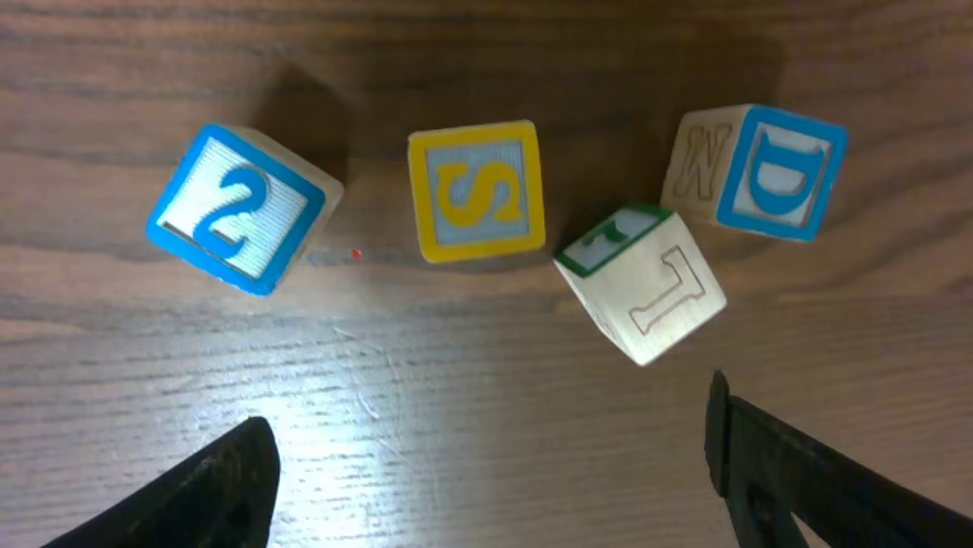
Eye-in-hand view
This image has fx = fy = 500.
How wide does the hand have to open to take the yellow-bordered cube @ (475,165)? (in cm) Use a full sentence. Side to side, the width of the yellow-bordered cube @ (475,165) is about 2.9cm.
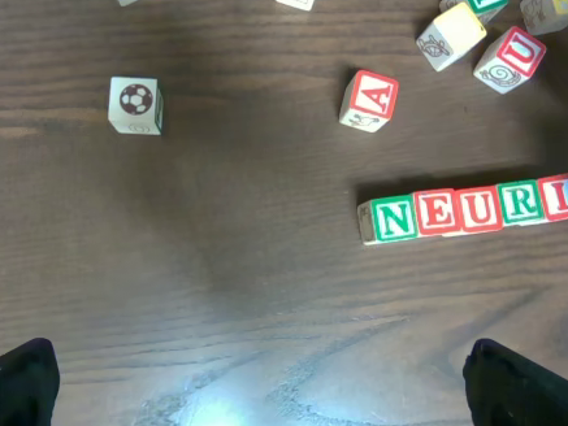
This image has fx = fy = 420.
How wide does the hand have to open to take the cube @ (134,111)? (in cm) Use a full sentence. Side to side, the width of the cube @ (134,111) is about 3.4cm.
